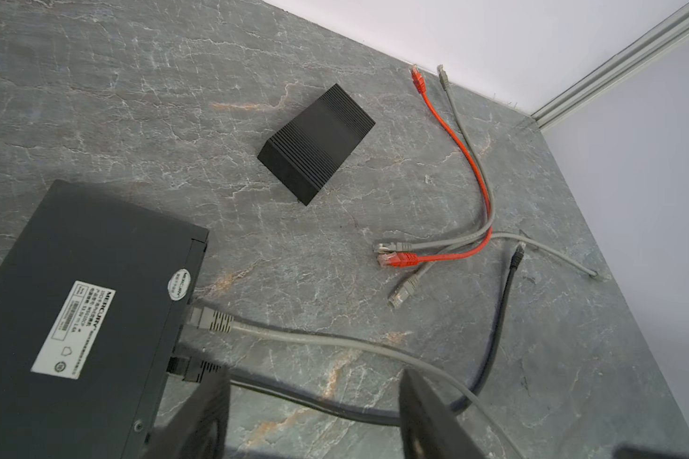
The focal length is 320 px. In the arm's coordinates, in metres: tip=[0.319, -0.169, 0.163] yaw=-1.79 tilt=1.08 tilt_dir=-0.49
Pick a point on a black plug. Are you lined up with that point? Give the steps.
Black plug: at (193, 367)
Where the gripper would land, going straight down: (201, 409)
Offset right in the picture ~ -0.012 m
Offset up in the picture ~ 0.021 m
Picture right, in the arm's axes = (cos(yaw), sin(yaw)) = (cos(-1.79), sin(-1.79)) = (-0.217, -0.976)
Picture up, in the arm's axes = (-sin(yaw), cos(yaw)) = (0.976, -0.217)
Move = offset right * picture right + offset up * picture up = -0.012 * (-0.217, -0.976) + 0.021 * (0.976, -0.217) = (0.023, 0.007) m
New position = tip + move = (0.319, -0.169) + (0.023, 0.007) = (0.342, -0.162) m
Length of the move = sqrt(0.023**2 + 0.007**2) = 0.024 m
Lined up (within 0.02 m)? 0.024 >= 0.02, so no
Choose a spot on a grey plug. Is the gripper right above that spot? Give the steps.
Grey plug: at (210, 320)
Where the gripper would land, going straight down: (201, 409)
Offset right in the picture ~ -0.005 m, ignoring height (the point only appears right of the landing spot because of the viewpoint)
Offset up in the picture ~ 0.049 m
Picture right, in the arm's axes = (cos(yaw), sin(yaw)) = (cos(-1.79), sin(-1.79)) = (-0.217, -0.976)
Picture up, in the arm's axes = (-sin(yaw), cos(yaw)) = (0.976, -0.217)
Move = offset right * picture right + offset up * picture up = -0.005 * (-0.217, -0.976) + 0.049 * (0.976, -0.217) = (0.049, -0.006) m
New position = tip + move = (0.319, -0.169) + (0.049, -0.006) = (0.368, -0.175) m
Length of the move = sqrt(0.049**2 + (-0.006)**2) = 0.049 m
Lined up (within 0.02 m)? 0.049 >= 0.02, so no
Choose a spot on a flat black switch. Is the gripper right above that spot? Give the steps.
Flat black switch: at (56, 323)
Where the gripper would land, going straight down: (201, 409)
Offset right in the picture ~ -0.089 m
Offset up in the picture ~ 0.037 m
Picture right, in the arm's axes = (cos(yaw), sin(yaw)) = (cos(-1.79), sin(-1.79)) = (-0.217, -0.976)
Picture up, in the arm's axes = (-sin(yaw), cos(yaw)) = (0.976, -0.217)
Move = offset right * picture right + offset up * picture up = -0.089 * (-0.217, -0.976) + 0.037 * (0.976, -0.217) = (0.055, 0.079) m
New position = tip + move = (0.319, -0.169) + (0.055, 0.079) = (0.374, -0.090) m
Length of the move = sqrt(0.055**2 + 0.079**2) = 0.096 m
Lined up (within 0.02 m)? 0.096 >= 0.02, so no
